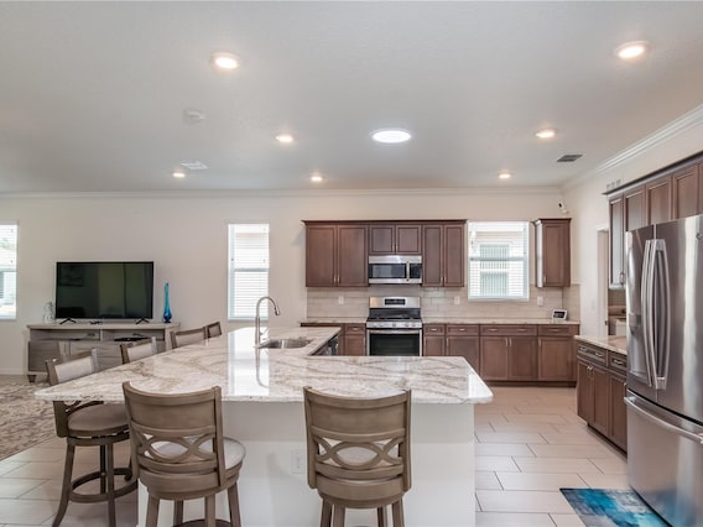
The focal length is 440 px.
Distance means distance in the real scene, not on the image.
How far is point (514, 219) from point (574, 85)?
147 inches

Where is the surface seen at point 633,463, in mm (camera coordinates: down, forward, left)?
(1379, 2995, -1944)

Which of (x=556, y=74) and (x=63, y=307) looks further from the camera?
(x=63, y=307)

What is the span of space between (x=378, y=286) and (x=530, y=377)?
8.02 ft

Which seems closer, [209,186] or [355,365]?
[355,365]

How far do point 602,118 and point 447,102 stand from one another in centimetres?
137

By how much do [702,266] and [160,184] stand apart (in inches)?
246

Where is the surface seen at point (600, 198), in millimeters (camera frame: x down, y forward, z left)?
(-776, 5206, -2984)

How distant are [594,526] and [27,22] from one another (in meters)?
4.17

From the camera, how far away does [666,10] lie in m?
2.07

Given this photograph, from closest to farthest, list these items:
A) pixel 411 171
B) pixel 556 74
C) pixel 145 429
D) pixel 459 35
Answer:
pixel 145 429
pixel 459 35
pixel 556 74
pixel 411 171

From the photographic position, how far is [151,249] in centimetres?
699

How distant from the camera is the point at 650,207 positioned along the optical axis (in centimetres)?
339

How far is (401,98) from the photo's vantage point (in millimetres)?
3150

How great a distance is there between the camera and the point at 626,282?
10.0 feet

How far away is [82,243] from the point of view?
7.12 meters

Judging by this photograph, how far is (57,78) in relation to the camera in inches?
116

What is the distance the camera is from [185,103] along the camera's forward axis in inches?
131

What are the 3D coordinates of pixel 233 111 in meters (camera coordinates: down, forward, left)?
(-1.18, 3.49, 0.91)

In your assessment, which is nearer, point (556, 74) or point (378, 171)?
point (556, 74)

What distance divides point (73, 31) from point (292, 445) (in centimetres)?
249

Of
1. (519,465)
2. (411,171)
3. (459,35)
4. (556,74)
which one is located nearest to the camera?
(459,35)

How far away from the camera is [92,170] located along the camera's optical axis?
217 inches
